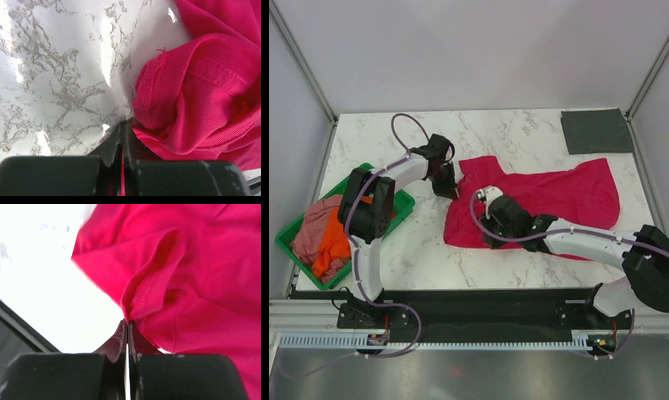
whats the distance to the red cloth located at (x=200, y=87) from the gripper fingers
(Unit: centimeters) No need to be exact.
approx. 7 cm

